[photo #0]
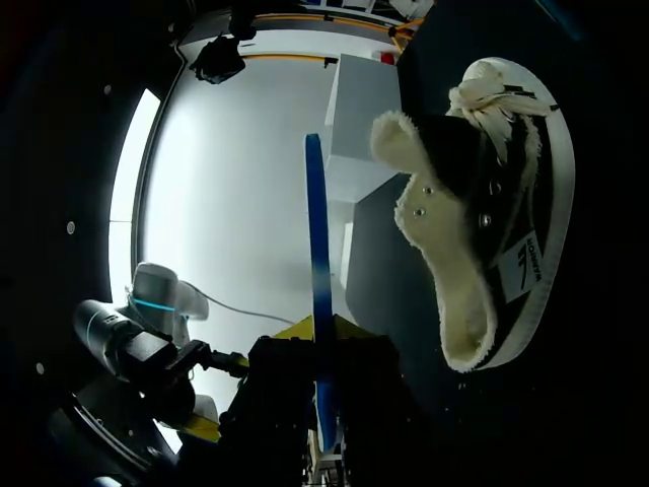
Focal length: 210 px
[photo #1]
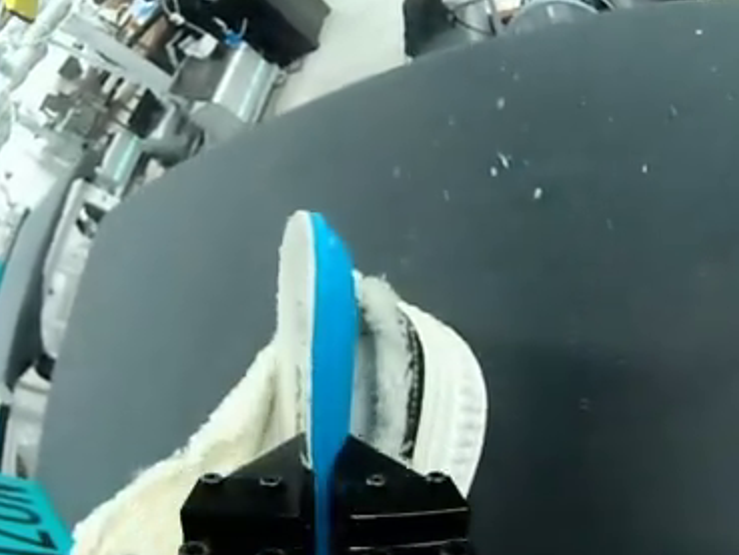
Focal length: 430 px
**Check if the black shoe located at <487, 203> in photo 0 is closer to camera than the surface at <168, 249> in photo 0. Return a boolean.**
true

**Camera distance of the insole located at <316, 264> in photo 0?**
Looks like 9 cm.

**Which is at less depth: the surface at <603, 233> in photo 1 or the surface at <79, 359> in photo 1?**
Looks like the surface at <603, 233> in photo 1.

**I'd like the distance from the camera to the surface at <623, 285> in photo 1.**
Roughly 13 cm from the viewpoint.

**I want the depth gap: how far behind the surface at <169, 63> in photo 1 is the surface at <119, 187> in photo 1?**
It's 48 cm farther away.

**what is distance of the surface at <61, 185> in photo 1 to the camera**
103 cm, roughly.

